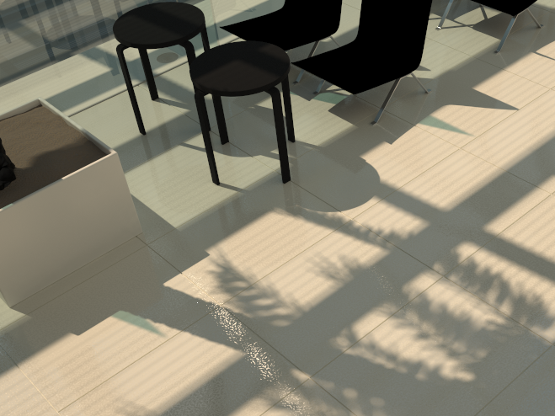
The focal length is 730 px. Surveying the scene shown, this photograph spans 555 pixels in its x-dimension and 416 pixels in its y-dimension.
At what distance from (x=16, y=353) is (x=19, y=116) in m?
1.71

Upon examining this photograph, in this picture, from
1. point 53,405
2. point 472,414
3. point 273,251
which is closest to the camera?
point 472,414

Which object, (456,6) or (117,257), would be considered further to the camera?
(456,6)

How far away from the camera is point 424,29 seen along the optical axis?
5.88m

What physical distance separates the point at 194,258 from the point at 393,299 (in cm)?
136

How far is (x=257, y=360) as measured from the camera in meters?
4.16

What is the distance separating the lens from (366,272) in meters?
4.63

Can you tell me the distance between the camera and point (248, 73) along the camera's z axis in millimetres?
5138

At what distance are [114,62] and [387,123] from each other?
92.8 inches

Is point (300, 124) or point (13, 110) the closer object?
point (13, 110)

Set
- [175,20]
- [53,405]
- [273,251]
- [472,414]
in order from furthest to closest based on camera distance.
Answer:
[175,20]
[273,251]
[53,405]
[472,414]

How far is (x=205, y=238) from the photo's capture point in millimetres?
5058

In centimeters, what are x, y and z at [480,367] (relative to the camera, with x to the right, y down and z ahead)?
(113, 88, 393)

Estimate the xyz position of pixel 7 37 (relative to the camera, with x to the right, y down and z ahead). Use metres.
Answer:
(-1.97, -1.22, 5.90)

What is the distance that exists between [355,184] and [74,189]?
192cm

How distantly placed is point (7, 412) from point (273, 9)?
473 centimetres

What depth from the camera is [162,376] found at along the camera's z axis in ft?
13.6

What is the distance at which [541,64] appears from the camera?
21.0ft

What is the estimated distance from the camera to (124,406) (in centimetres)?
400

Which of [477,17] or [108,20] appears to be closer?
[108,20]

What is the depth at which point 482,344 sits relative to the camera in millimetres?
4062

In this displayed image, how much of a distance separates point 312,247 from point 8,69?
281cm

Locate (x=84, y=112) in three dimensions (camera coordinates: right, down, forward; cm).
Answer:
(-159, -77, 651)
